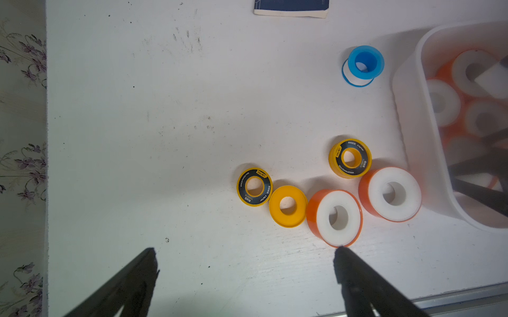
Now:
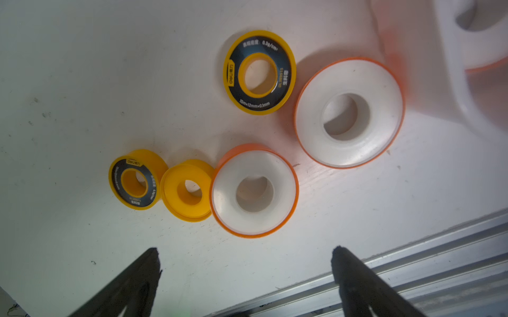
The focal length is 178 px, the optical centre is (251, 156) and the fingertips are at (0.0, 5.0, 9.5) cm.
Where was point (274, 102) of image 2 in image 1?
[356, 173]
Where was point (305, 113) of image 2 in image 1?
[374, 184]
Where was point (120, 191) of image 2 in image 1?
[241, 188]
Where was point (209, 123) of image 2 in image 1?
[310, 170]
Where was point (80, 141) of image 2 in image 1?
[222, 149]
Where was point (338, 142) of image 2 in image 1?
[388, 205]
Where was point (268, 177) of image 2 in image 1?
[348, 211]
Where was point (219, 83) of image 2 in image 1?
[324, 152]
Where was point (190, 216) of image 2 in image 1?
[281, 222]
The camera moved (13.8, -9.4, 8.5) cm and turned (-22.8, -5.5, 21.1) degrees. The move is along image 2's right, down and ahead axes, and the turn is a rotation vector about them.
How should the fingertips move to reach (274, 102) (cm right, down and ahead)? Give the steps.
In image 1: (356, 173)
Lens distortion: small
Corrected for the turn = (356, 173) rotated by (22.8, 5.5, -21.1) degrees = (376, 50)
Disparity in x = 376 - 274 = 102 px
Pixels from centre = 376 - 251 = 125 px
Depth = (focal length * move right - pixels from centre * move ahead) / disparity = (178 * 13.8 - 125 * 8.5) / 102 = (2456.4 - 1062.5) / 102 = 1393.9 / 102 = 13.7 cm
Right of the camera: about 1.8 cm
Down from the camera: about -3.9 cm
Offset = (right, down, depth) - fingertips = (1.8, -3.9, 13.7) - (0.0, 5.0, 9.5) = (1.8, -8.9, 4.2) cm
If I closed now, would that point be between the fingertips? no
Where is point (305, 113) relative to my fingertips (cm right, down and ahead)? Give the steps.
In image 1: (374, 184)
Lens distortion: small
Corrected for the turn = (374, 184) rotated by (22.8, 5.5, -21.1) degrees = (400, 55)
Disparity in x = 400 - 305 = 95 px
Pixels from centre = 400 - 251 = 149 px
Depth = (focal length * move right - pixels from centre * move ahead) / disparity = (178 * 13.8 - 149 * 8.5) / 95 = (2456.4 - 1266.5) / 95 = 1189.9 / 95 = 12.5 cm
Right of the camera: about 3.8 cm
Down from the camera: about -2.8 cm
Offset = (right, down, depth) - fingertips = (3.8, -2.8, 12.5) - (0.0, 5.0, 9.5) = (3.8, -7.8, 3.0) cm
If I closed now, would that point be between the fingertips? no
